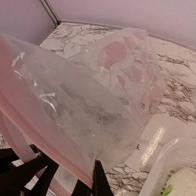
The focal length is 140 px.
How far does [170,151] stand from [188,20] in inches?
13.55

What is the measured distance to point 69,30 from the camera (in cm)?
54.7

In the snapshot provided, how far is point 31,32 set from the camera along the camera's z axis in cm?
58.3

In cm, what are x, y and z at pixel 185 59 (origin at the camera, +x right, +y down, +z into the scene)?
(25.0, -10.7, 33.5)

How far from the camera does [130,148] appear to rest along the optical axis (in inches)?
10.68

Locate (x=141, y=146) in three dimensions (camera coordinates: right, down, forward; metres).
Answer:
(0.094, 0.102, 0.276)

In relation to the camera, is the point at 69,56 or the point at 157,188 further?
the point at 69,56

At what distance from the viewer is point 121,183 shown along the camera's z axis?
9.91 inches

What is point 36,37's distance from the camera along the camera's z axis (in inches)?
24.21

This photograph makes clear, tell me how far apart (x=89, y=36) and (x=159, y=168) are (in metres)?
0.469

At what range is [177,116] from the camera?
0.281 metres

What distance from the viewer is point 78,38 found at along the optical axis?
499mm

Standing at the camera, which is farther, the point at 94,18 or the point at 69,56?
the point at 94,18

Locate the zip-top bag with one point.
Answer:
(83, 102)

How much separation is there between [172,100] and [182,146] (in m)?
0.157

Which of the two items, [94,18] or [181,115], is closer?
[181,115]

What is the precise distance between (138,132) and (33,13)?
26.27 inches

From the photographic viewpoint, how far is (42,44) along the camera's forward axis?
0.562 m
